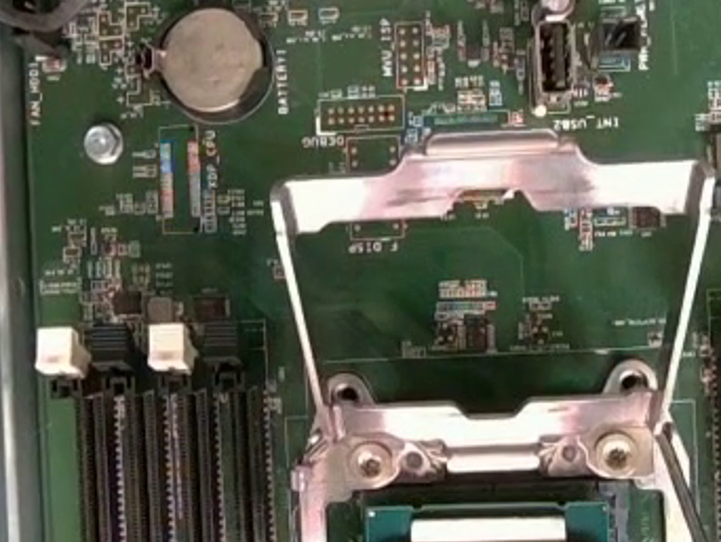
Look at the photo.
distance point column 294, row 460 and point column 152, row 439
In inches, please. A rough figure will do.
roughly 1 inch

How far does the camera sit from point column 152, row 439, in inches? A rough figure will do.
Looks like 7 inches.

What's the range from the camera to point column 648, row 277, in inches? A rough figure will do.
It's 6 inches away.

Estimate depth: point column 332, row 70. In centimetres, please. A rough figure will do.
About 17 centimetres from the camera.

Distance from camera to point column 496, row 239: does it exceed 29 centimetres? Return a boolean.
false

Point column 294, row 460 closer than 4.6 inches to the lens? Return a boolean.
false

